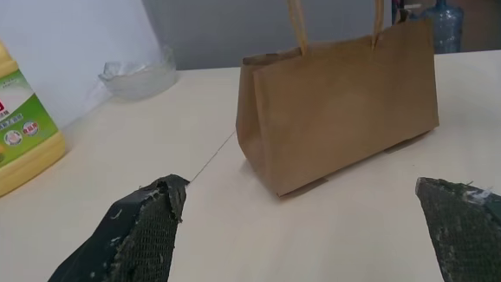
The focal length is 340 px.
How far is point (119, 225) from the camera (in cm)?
7.0
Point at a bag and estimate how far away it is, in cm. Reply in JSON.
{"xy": [323, 106], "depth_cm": 31.8}
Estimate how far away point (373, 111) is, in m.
0.337
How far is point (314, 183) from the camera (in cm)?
35.4
